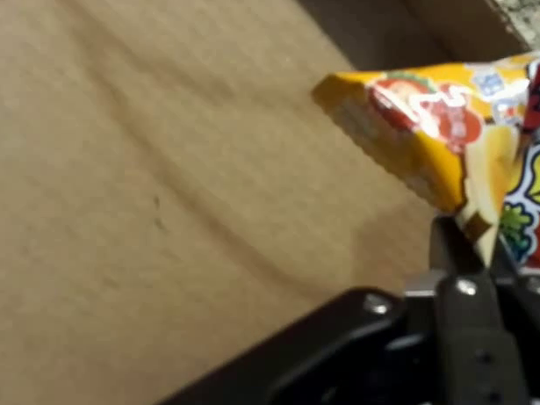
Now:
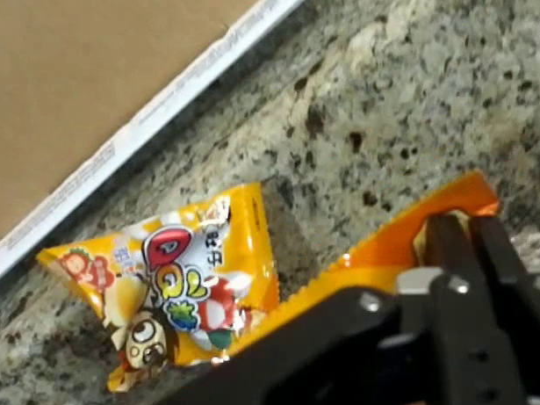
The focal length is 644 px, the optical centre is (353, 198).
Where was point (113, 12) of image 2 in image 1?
hidden
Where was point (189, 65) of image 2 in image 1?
hidden
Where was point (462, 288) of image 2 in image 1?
on the gripper
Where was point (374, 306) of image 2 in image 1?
on the gripper
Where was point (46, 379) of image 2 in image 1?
out of view
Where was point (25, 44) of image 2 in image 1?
out of view
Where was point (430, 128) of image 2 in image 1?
out of view
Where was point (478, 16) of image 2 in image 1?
out of view
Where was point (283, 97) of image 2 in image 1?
out of view
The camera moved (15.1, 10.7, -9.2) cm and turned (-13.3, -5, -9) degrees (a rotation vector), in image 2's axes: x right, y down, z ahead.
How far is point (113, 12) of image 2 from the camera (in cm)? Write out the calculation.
In image 1: hidden, so can't triangulate
Estimated depth ≈ 36.6 cm
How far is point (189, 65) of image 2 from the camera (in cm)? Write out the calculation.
In image 1: hidden, so can't triangulate
Estimated depth ≈ 39.1 cm
